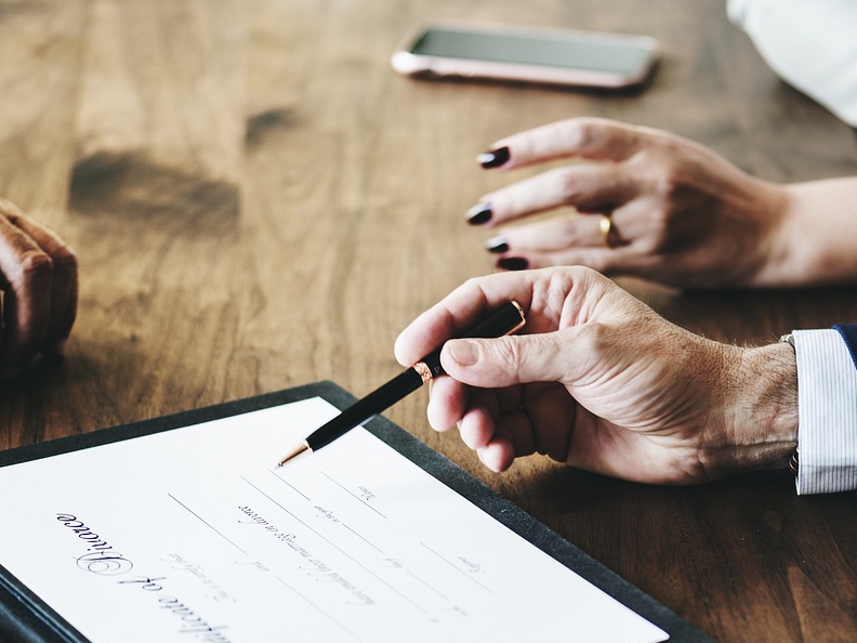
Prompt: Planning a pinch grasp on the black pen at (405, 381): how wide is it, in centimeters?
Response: Approx. 1.0 cm.

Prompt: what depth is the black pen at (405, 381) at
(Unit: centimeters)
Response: Approx. 83.1 cm.

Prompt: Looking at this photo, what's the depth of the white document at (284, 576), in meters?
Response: Approx. 0.745 m.

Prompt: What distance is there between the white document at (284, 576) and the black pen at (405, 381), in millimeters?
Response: Approx. 124 mm.

